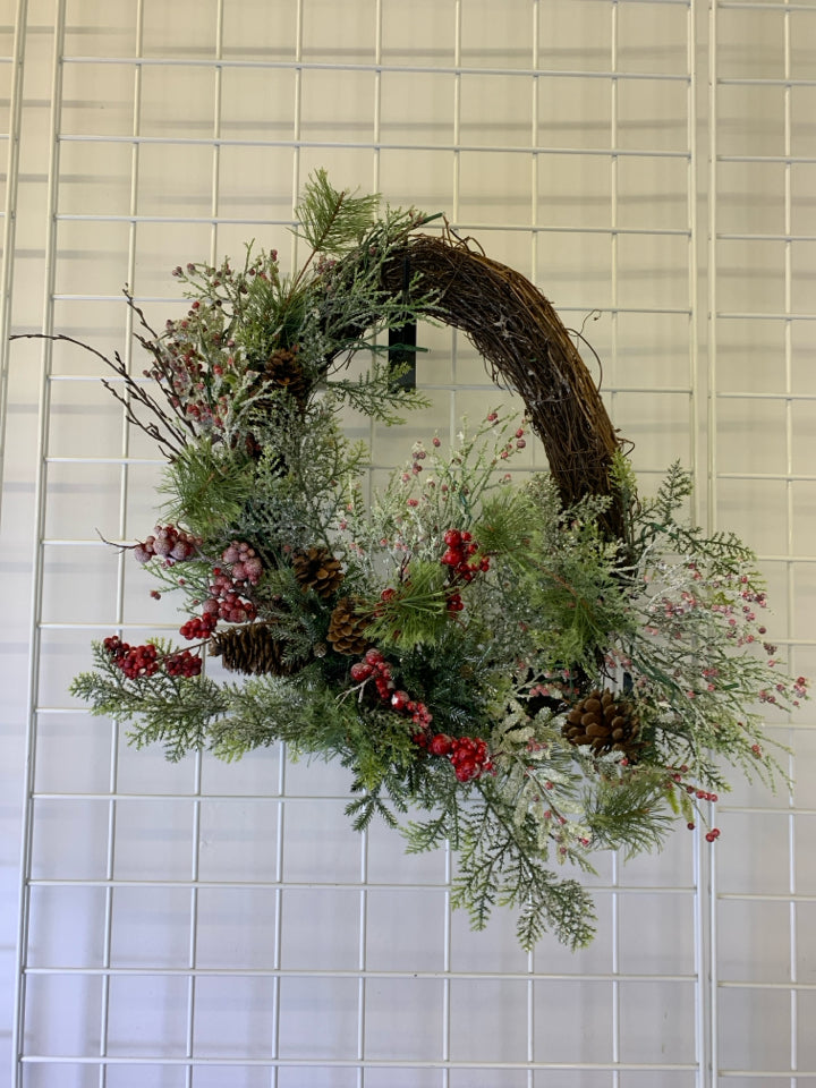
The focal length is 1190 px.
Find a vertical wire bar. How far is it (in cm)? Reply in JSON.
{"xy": [790, 516], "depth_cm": 118.9}
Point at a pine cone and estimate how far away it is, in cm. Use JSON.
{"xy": [253, 651], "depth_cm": 96.1}
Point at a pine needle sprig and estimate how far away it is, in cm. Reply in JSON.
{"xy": [153, 704], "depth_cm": 99.0}
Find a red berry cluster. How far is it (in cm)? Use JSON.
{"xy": [150, 660], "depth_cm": 97.3}
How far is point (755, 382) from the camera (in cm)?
120.4
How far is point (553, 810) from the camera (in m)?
0.904
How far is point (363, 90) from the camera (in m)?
1.200
